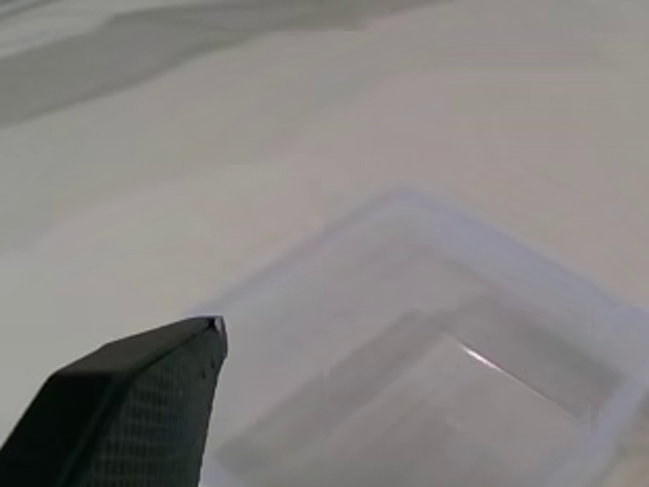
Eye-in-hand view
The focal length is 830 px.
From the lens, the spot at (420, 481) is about 0.243 m away.
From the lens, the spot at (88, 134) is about 0.390 m away.
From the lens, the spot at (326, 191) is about 0.350 m away.
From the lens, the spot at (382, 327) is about 0.292 m away.
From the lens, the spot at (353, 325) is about 0.293 m away.
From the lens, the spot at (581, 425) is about 0.254 m away.
